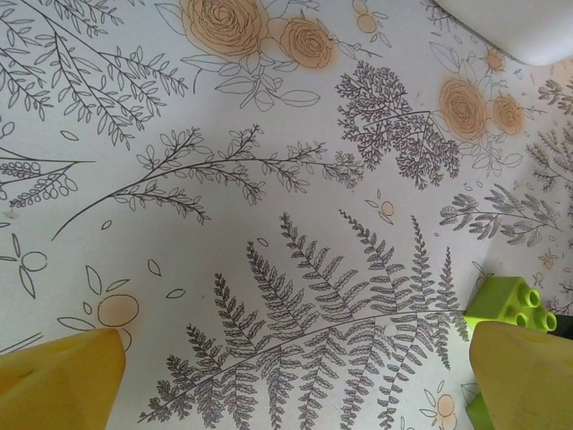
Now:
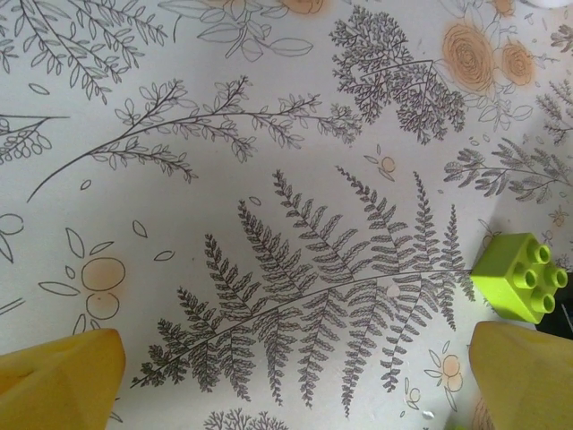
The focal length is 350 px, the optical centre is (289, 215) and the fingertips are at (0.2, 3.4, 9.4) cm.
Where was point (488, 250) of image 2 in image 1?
[481, 291]
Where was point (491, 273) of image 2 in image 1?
[483, 314]
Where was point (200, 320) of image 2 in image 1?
[207, 356]
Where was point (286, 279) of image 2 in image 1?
[289, 318]
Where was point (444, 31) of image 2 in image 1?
[440, 85]
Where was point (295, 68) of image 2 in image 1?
[303, 118]
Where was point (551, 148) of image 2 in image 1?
[540, 194]
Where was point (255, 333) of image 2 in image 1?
[258, 370]
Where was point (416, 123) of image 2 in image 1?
[414, 169]
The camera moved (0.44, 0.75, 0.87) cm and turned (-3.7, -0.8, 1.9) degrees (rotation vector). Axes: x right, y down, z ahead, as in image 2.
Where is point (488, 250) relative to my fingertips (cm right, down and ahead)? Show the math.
Same point in image 1: (481, 291)
Lens distortion: small
Corrected for the turn = (481, 291) rotated by (3.7, 0.8, -1.9) degrees = (487, 262)
Parallax in y = 262 - 250 = 12 px
Pixels from centre = 262 - 215 = 47 px
Depth = (focal length * move down - pixels from centre * move ahead) / parallax = (350 * 0.75 - 47 * 0.87) / 12 = (262.5 - 40.89) / 12 = 221.61 / 12 = 18.5 cm
Right of the camera = (x - centre x) * depth / focal length = (488 - 289) * 18.5 / 350 = 10.5 cm
Down from the camera = (y - centre y) * depth / focal length = (250 - 215) * 18.5 / 350 = 1.9 cm
From the fingertips = (right, down, depth) - fingertips = (10.5, 1.9, 18.5) - (0.2, 3.4, 9.4) = (10.3, -1.5, 9.1) cm
Between the fingers? no
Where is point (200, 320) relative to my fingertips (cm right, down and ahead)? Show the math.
Same point in image 1: (207, 356)
Lens distortion: small
Corrected for the turn = (207, 356) rotated by (3.7, 0.8, -1.9) degrees = (218, 332)
Parallax in x = 218 - 200 = 18 px
Pixels from centre = 218 - 289 = -71 px
Depth = (focal length * move right - pixels from centre * move ahead) / parallax = (350 * 0.44 - (-71) * 0.87) / 18 = (154 - (-61.77)) / 18 = 215.77 / 18 = 12.0 cm
Right of the camera = (x - centre x) * depth / focal length = (200 - 289) * 12.0 / 350 = -3.1 cm
Down from the camera = (y - centre y) * depth / focal length = (320 - 215) * 12.0 / 350 = 3.6 cm
From the fingertips = (right, down, depth) - fingertips = (-3.1, 3.6, 12.0) - (0.2, 3.4, 9.4) = (-3.3, 0.2, 2.6) cm
Between the fingers? no
